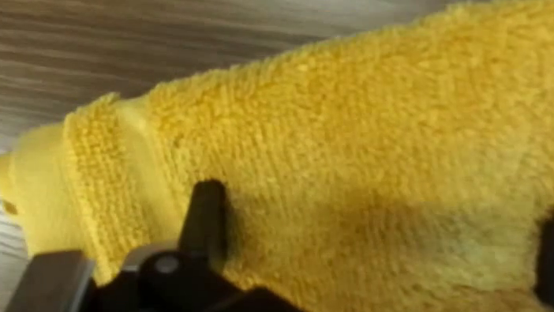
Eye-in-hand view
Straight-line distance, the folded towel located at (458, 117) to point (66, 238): 11.2 cm.
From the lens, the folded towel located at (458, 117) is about 14.0 cm away.
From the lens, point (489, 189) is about 14.0 cm away.
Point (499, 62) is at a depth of 13.6 cm.
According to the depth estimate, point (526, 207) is 13.9 cm from the camera.
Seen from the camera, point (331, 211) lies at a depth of 15.1 cm.
